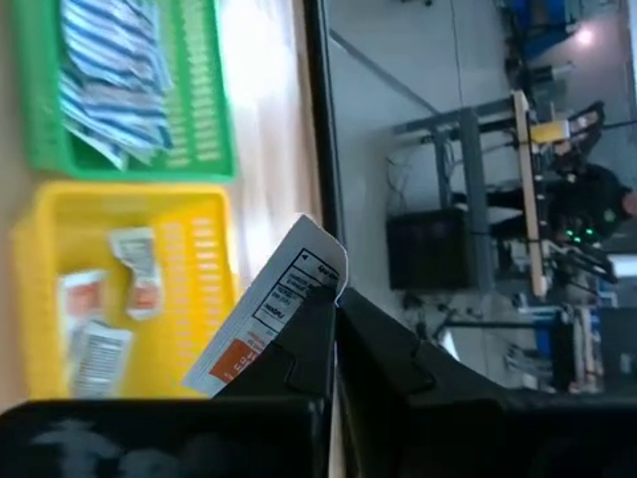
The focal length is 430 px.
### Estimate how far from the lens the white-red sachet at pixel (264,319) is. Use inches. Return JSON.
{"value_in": 5.0}

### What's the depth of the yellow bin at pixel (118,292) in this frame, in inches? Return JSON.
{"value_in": 10.0}

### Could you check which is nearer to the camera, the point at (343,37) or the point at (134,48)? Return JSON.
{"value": "point at (134,48)"}

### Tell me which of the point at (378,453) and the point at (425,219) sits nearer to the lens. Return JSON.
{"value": "point at (378,453)"}

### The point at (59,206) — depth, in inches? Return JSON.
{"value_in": 7.6}

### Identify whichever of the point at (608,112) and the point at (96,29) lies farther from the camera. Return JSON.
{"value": "point at (608,112)"}

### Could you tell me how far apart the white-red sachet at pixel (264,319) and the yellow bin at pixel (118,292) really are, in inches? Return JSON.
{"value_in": 6.5}

